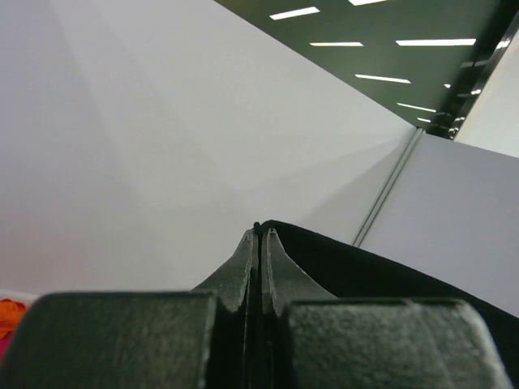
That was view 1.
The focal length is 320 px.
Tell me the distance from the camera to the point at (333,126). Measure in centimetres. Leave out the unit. 100.3
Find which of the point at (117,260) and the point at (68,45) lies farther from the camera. point at (117,260)
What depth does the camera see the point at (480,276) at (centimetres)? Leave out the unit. 88.3
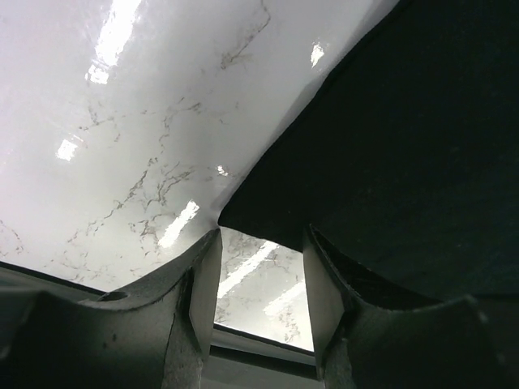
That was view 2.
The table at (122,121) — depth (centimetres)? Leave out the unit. 11.1
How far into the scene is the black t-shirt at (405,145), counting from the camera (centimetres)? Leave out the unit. 12.6
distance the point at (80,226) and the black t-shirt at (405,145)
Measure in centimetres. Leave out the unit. 14.2
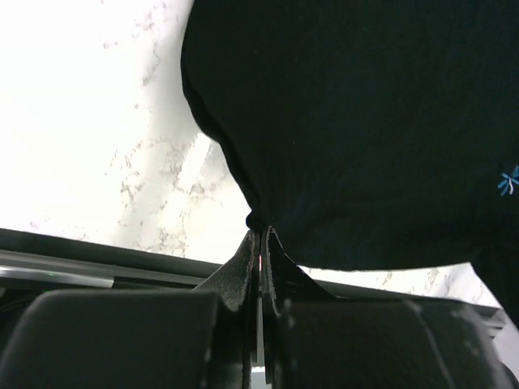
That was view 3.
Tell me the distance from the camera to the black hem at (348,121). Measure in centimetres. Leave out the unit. 29.9
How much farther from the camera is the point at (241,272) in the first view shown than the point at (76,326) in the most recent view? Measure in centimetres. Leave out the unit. 6.1
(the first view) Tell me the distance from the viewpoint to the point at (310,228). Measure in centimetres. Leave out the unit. 112.2
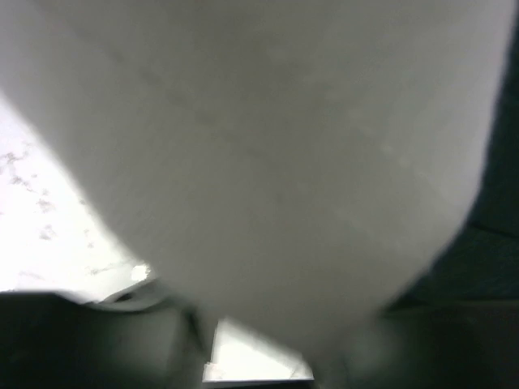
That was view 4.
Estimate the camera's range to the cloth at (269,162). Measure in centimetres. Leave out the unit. 15.3
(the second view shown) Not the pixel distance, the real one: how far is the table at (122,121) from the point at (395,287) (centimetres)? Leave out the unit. 10.1
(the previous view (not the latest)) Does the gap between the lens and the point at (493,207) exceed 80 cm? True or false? False.
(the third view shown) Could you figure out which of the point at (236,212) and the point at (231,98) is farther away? point at (236,212)
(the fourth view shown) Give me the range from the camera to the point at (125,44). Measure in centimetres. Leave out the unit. 11.9
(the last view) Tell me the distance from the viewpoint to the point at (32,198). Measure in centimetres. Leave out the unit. 16.1
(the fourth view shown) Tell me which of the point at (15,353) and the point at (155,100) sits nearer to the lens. point at (15,353)
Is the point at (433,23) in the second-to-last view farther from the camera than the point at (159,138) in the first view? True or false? False.
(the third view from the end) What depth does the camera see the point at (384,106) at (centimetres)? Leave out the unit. 11.4
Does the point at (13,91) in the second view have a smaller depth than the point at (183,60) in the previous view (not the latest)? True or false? True.
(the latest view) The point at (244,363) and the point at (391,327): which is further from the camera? point at (244,363)
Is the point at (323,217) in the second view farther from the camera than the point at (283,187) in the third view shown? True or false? False.
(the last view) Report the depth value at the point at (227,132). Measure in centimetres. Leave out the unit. 14.5
